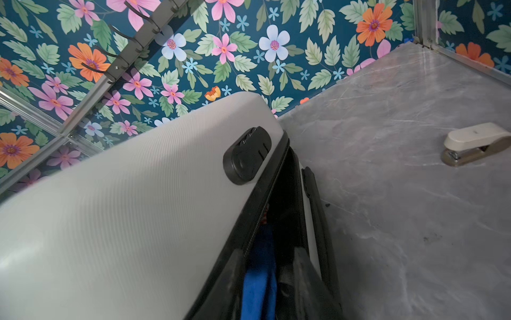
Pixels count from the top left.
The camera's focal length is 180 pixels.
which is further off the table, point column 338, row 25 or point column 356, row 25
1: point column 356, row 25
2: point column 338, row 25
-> 2: point column 338, row 25
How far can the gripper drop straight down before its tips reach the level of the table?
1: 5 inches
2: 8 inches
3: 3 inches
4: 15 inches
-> 2: 8 inches
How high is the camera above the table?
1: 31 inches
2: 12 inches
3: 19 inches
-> 2: 12 inches
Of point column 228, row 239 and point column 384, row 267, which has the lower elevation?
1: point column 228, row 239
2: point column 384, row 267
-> 2: point column 384, row 267
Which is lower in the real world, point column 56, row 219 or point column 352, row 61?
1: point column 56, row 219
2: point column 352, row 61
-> 2: point column 352, row 61
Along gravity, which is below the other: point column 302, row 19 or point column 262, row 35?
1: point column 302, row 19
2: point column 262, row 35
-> 1: point column 302, row 19
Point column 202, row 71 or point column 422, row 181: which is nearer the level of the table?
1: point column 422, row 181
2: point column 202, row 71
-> 1: point column 422, row 181
